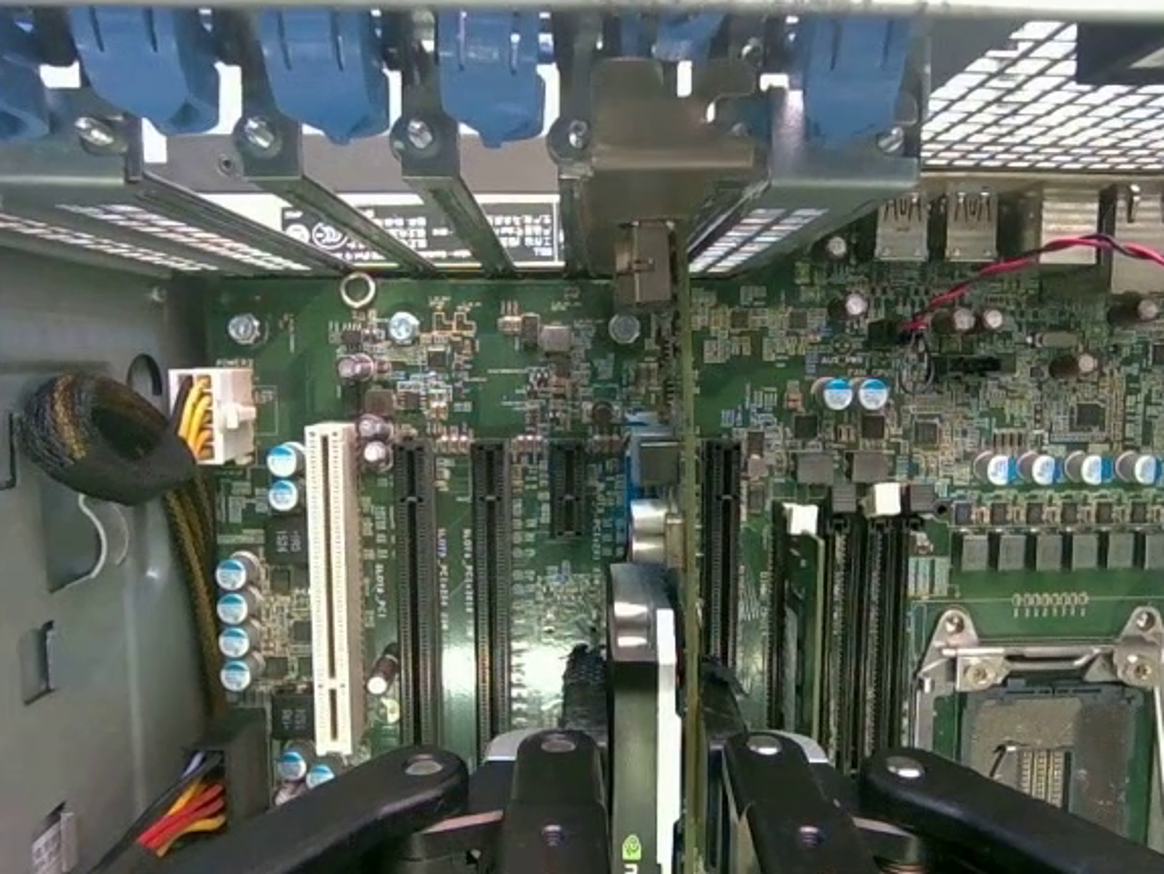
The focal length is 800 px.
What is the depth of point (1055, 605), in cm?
22.4
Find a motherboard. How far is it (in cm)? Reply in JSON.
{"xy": [505, 343], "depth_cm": 21.3}
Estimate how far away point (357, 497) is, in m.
0.212
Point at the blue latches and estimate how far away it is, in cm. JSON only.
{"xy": [323, 61], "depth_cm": 8.8}
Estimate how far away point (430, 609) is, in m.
0.217
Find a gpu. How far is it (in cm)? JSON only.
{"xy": [641, 647], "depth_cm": 13.2}
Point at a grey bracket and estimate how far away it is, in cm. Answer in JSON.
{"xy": [647, 142], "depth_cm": 10.2}
